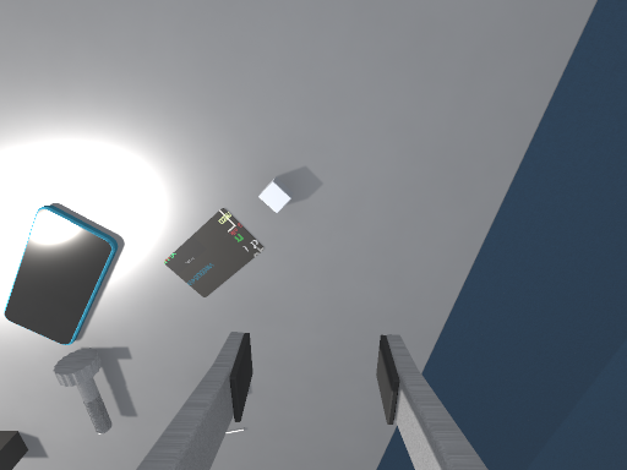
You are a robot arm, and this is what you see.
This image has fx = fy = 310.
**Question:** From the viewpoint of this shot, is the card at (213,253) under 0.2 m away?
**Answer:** No.

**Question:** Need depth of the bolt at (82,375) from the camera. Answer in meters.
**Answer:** Close to 0.319 m.

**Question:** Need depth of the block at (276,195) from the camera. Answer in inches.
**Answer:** Looks like 10.1 in.

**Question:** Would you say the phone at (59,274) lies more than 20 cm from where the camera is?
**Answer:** Yes.

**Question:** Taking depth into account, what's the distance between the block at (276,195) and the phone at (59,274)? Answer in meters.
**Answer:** Roughly 0.230 m in a straight line.

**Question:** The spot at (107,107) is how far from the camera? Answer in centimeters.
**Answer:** It's about 25.0 cm away.

